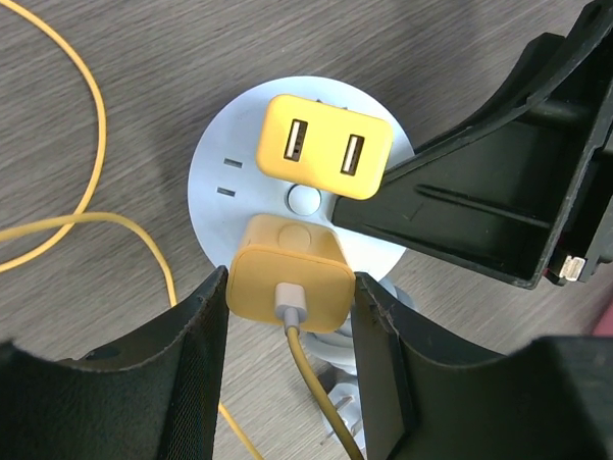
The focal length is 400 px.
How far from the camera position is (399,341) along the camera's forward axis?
85 millimetres

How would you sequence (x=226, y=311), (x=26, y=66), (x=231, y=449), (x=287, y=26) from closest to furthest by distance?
(x=226, y=311), (x=26, y=66), (x=287, y=26), (x=231, y=449)

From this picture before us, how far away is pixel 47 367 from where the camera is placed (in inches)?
1.60

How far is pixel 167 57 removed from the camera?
0.600 feet

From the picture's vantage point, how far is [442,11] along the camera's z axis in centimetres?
23.3

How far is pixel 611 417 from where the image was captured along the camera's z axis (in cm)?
3.3

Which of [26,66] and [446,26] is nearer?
[26,66]

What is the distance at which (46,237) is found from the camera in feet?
0.575

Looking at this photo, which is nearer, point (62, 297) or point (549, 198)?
point (549, 198)

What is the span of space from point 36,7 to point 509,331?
334 millimetres

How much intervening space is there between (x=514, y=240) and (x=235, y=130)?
116 mm

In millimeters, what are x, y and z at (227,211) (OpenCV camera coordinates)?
(-33, -8, 168)

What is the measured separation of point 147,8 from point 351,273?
0.149 meters

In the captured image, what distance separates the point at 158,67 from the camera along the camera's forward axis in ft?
0.598

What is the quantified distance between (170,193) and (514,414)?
0.176 meters

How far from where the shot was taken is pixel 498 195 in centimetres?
15.0

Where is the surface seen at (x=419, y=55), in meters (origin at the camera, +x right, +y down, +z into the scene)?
(0.066, -0.101, 0.231)

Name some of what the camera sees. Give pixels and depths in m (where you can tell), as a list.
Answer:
- round pale-blue socket (233,166): 0.164 m
- plug (283,264): 0.132 m
- yellow cable (314,391)
